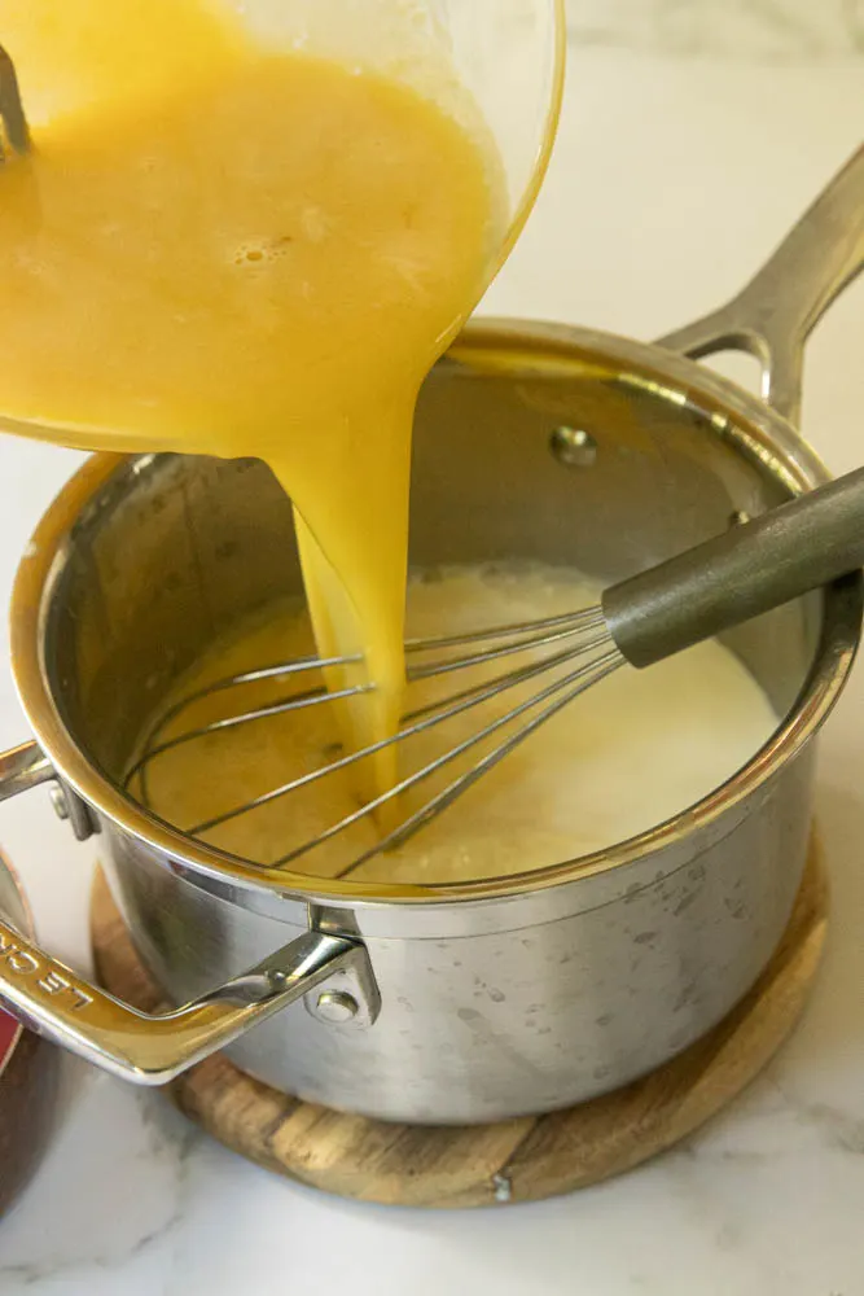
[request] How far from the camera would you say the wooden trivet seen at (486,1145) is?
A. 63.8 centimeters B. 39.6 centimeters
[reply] A. 63.8 centimeters
